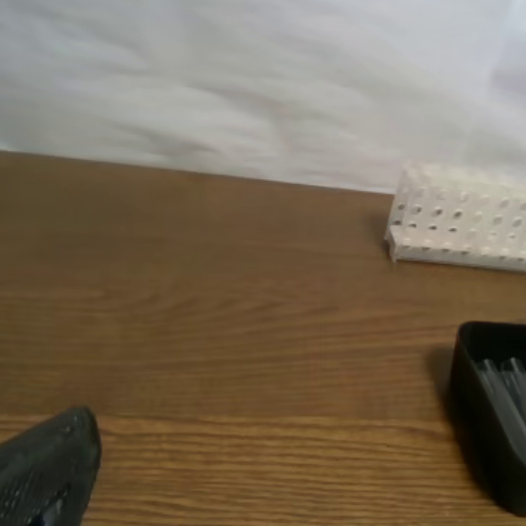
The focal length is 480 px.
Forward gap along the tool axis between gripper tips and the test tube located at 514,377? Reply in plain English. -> The test tube located at 514,377 lies ahead of the gripper tips, along the gripper axis, by 223 millimeters.
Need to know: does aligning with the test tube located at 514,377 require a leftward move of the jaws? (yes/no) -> No.
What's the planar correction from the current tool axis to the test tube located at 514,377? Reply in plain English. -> In the tool frame, pointing the fingers straight at the test tube located at 514,377 calls for a shift of 136 millimeters to the right and 169 millimeters down.
